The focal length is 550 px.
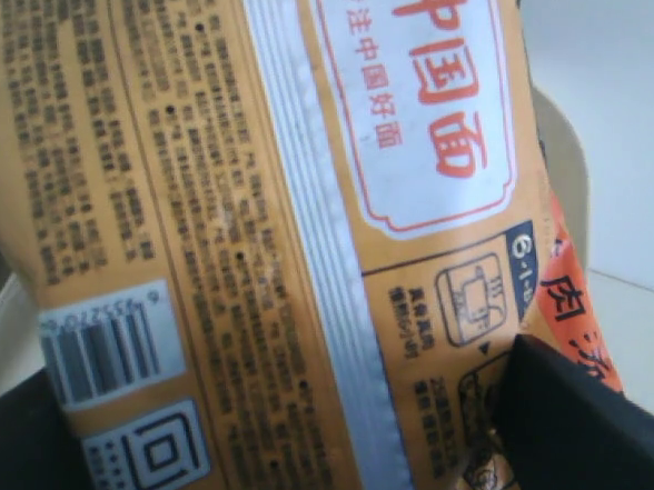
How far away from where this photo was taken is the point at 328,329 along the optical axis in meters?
0.088

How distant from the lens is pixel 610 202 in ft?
1.023

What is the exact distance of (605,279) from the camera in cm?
36.9

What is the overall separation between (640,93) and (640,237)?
12.3 centimetres

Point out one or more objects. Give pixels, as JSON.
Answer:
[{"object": "bag", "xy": [243, 228]}]

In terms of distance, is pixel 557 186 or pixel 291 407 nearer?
pixel 291 407

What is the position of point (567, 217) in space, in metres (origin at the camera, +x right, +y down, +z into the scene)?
(0.094, -0.011, 0.216)

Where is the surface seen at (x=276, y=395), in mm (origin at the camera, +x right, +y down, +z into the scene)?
(-8, 24, 90)

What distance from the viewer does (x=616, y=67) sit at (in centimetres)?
23.2

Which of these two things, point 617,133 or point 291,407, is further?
point 617,133

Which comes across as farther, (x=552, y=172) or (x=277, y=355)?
(x=552, y=172)

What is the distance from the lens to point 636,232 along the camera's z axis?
331mm

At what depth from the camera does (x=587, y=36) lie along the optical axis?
0.227m

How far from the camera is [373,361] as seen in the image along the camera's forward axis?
0.301ft

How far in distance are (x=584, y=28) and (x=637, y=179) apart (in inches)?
3.96

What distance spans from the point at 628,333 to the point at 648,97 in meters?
0.174

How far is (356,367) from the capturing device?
0.299ft

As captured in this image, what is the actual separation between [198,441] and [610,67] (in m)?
0.227
